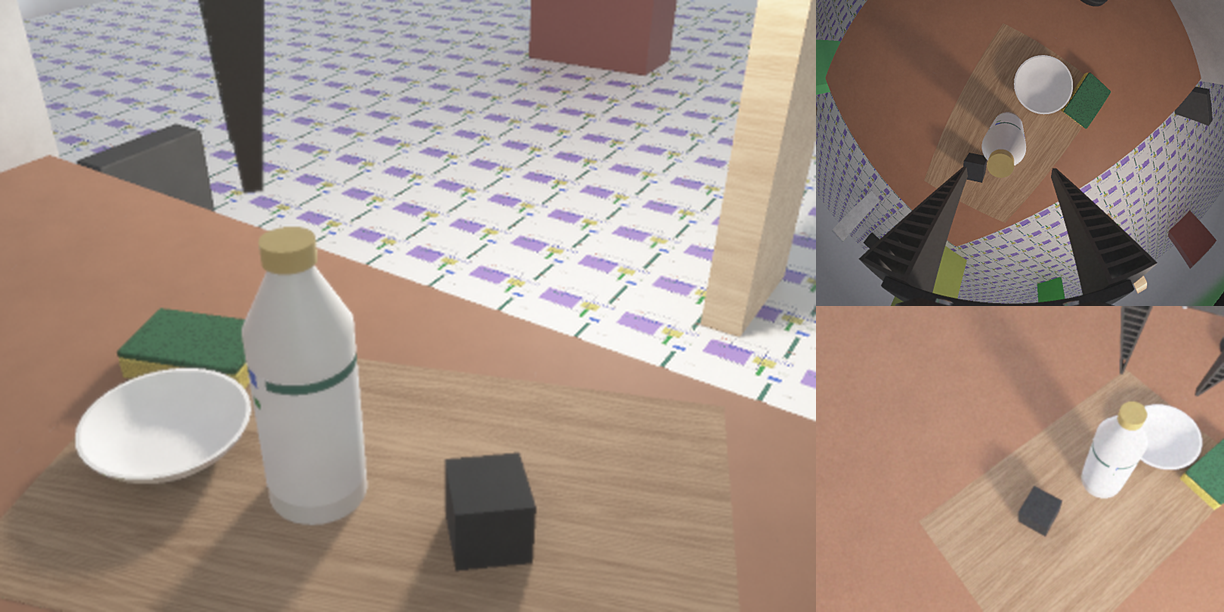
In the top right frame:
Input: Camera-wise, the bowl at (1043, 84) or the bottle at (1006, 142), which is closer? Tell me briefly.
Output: The bottle, I think.
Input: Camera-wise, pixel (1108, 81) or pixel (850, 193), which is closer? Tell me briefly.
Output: Pixel (1108, 81), I think.
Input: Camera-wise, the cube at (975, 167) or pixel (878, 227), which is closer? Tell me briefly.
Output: The cube at (975, 167), I think.
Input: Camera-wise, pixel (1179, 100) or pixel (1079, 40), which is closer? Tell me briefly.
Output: Pixel (1079, 40), I think.
